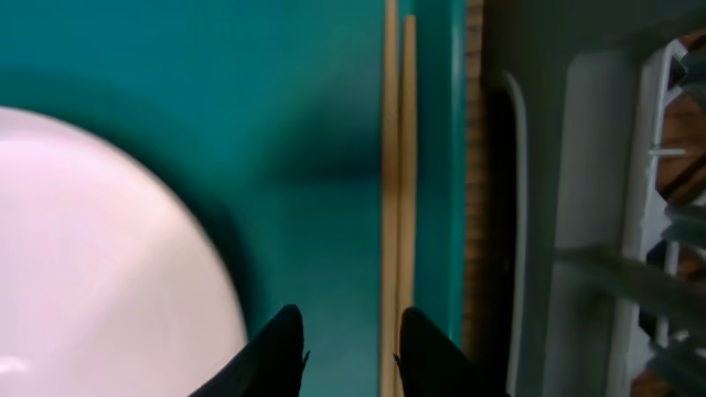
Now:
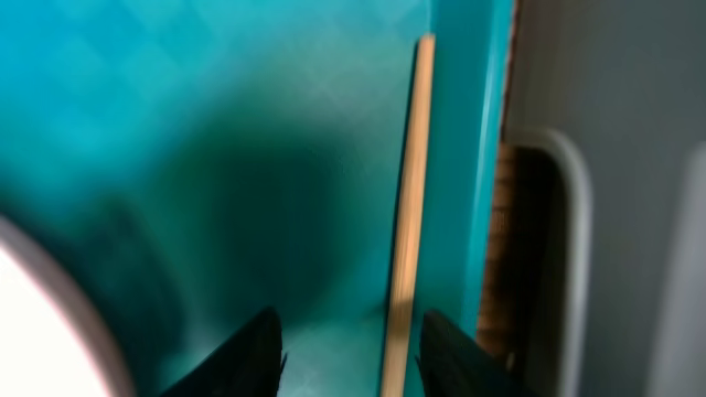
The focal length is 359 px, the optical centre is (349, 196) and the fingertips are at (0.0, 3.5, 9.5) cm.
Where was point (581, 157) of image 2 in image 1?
[518, 83]
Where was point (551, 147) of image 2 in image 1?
[504, 83]
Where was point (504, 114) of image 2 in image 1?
[481, 67]
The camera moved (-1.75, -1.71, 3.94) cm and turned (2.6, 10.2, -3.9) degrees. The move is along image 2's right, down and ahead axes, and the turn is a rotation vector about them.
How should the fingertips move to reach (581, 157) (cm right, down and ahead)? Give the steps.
Match in image 1: (518, 83)
Lens distortion: small
With the camera's turn undone = (518, 83) rotated by (-2.6, -10.2, 3.9) degrees = (450, 116)
Shift in x = 450 - 581 = -131 px
Pixels from centre = 450 - 349 = 101 px
Depth = (focal length * move right - pixels from centre * move ahead) / shift = (359 * (-1.75) - 101 * 3.94) / (-131) = (-628.25 - 397.94) / (-131) = -1026.19 / (-131) = 7.8 cm
Right of the camera = (x - centre x) * depth / focal length = (581 - 349) * 7.8 / 359 = 5.0 cm
Down from the camera = (y - centre y) * depth / focal length = (157 - 196) * 7.8 / 359 = -0.8 cm
Offset = (right, down, depth) - fingertips = (5.0, -0.8, 7.8) - (0.0, 3.5, 9.5) = (5.0, -4.3, -1.7) cm
Would the fingertips close on that exact spot? no
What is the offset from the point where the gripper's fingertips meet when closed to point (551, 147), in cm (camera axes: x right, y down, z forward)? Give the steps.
Match in image 1: (504, 83)
Lens distortion: small
With the camera's turn undone = (504, 83) rotated by (-2.6, -10.2, 3.9) degrees = (438, 115)
Shift in x = 438 - 551 = -113 px
Pixels from centre = 438 - 349 = 89 px
Depth = (focal length * move right - pixels from centre * move ahead) / shift = (359 * (-1.75) - 89 * 3.94) / (-113) = (-628.25 - 350.66) / (-113) = -978.91 / (-113) = 8.7 cm
Right of the camera = (x - centre x) * depth / focal length = (551 - 349) * 8.7 / 359 = 4.9 cm
Down from the camera = (y - centre y) * depth / focal length = (147 - 196) * 8.7 / 359 = -1.2 cm
Offset = (right, down, depth) - fingertips = (4.9, -1.2, 8.7) - (0.0, 3.5, 9.5) = (4.9, -4.7, -0.8) cm
Would the fingertips close on that exact spot? no
